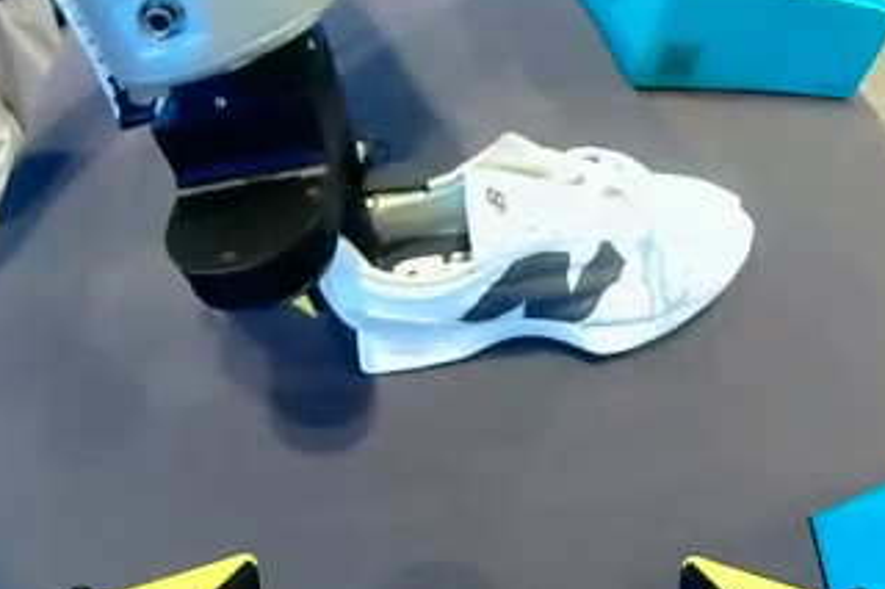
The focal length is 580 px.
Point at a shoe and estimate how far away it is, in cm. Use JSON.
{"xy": [560, 244], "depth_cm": 30.6}
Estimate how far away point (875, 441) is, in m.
0.373
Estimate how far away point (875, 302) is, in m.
0.424
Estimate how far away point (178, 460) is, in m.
0.346
